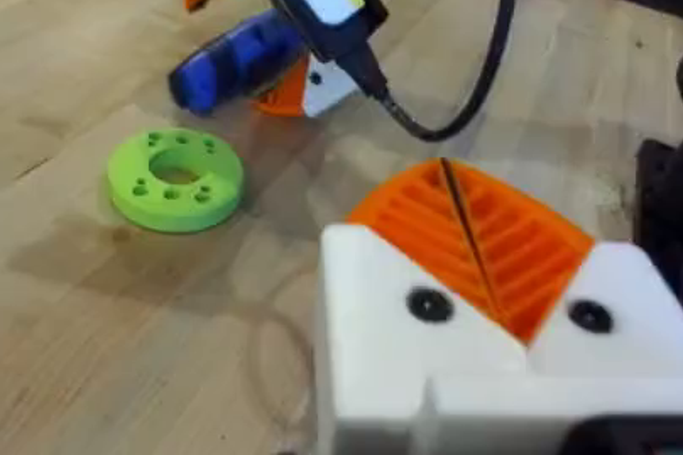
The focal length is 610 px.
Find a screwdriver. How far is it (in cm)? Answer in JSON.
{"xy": [235, 61], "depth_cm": 49.0}
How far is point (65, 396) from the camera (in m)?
0.29
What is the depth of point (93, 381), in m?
0.30
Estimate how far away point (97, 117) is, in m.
0.46
